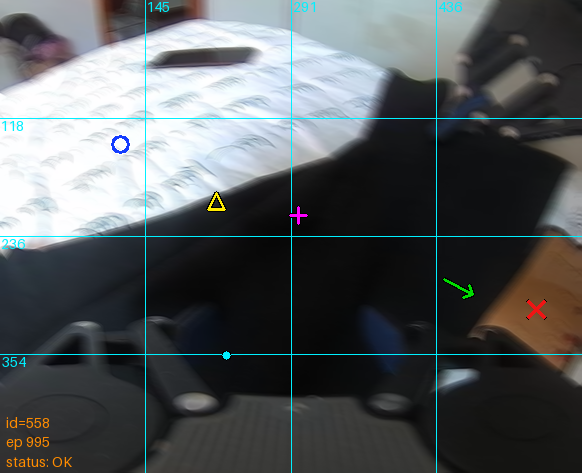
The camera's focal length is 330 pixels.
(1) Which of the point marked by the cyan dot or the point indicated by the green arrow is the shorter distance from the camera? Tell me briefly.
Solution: The point marked by the cyan dot, it seems.
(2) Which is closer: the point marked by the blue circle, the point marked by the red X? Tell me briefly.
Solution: The point marked by the red X, by the look of it.
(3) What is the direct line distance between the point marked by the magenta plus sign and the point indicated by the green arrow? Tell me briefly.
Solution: Close to 12.0 cm.
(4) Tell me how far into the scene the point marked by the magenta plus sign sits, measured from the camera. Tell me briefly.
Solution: Its depth is about 20.3 cm.
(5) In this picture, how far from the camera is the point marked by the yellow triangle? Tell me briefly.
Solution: I'd estimate 21.8 cm.
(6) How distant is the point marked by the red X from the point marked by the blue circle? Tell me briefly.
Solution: Around 37.1 cm, point to point.
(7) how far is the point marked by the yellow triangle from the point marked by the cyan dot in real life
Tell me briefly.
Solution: Approximately 11.3 cm.
